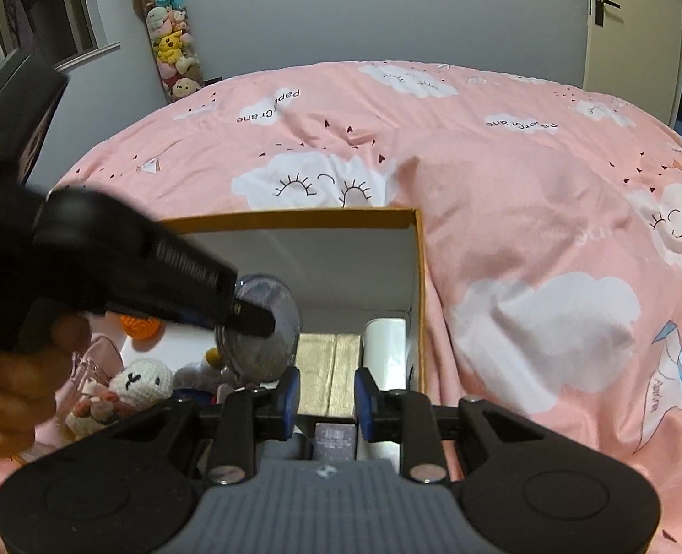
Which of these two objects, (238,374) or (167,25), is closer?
(238,374)

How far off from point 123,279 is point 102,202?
0.028 metres

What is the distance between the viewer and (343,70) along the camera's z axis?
2.447ft

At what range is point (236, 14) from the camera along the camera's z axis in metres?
1.514

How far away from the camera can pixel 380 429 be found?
0.094 meters

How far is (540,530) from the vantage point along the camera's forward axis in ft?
0.113

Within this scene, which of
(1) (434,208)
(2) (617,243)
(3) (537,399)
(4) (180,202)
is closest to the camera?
(3) (537,399)

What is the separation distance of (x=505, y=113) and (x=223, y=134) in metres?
0.606

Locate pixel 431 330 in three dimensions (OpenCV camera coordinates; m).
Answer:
(0.070, 0.040, 0.255)

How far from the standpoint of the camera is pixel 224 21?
60.89 inches

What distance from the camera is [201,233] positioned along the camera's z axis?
25.5 centimetres

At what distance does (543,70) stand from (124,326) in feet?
7.043

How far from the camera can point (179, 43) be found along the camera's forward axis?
5.074 feet

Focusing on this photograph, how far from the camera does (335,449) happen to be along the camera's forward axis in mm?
175

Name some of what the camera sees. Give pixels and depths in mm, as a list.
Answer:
- white crocheted toy [142, 382]: 225 mm
- white cylinder [387, 348]: 212 mm
- gold block [325, 379]: 205 mm

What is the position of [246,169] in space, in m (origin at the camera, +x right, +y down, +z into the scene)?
(-0.131, -0.153, 0.454)

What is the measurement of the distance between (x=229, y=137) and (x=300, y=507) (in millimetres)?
692

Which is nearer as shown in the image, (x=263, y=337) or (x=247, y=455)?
(x=247, y=455)
